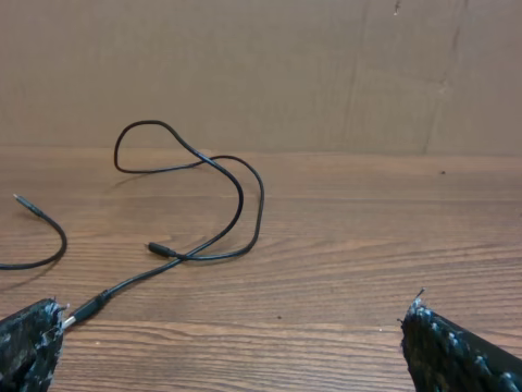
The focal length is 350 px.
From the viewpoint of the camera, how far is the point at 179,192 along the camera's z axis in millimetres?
486

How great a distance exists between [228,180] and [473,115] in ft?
1.40

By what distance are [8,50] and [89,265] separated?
0.42 meters

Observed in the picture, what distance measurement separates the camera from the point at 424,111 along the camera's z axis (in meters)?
0.60

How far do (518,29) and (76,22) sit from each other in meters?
0.67

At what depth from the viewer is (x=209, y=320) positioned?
11.79 inches

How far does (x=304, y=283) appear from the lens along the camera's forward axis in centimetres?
34.5

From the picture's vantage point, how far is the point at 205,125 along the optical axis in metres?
0.60

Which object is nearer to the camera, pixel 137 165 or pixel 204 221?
pixel 204 221

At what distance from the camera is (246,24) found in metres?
0.53

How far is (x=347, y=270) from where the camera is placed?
36.4 cm

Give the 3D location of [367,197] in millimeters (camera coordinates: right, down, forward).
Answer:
(146, 2, 495)

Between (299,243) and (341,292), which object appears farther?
(299,243)

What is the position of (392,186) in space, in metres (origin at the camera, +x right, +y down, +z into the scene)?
(0.188, -0.013, 0.523)

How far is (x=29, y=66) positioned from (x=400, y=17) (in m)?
0.59

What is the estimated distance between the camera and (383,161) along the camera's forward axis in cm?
60.3
